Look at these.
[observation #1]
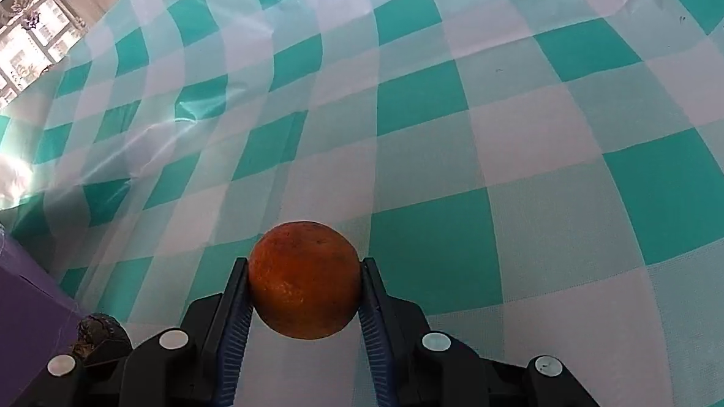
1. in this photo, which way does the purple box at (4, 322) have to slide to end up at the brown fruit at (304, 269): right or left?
right
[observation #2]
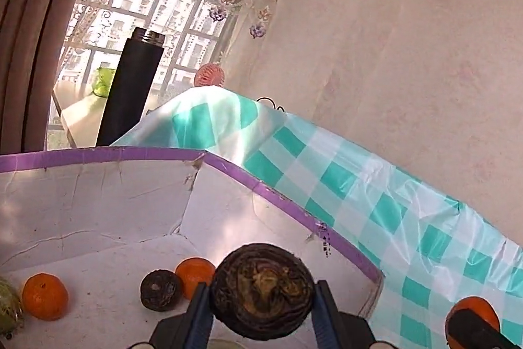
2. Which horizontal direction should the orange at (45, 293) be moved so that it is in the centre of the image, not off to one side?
right
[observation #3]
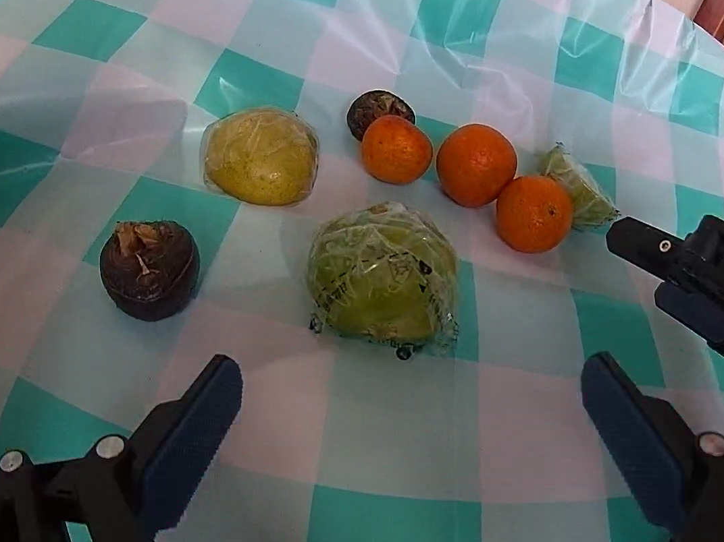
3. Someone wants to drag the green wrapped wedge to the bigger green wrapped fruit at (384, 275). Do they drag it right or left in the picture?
left
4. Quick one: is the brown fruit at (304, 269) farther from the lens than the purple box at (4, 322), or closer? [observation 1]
closer
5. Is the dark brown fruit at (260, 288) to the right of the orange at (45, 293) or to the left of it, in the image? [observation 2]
right
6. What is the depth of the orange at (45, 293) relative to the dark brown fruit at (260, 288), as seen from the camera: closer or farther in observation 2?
farther
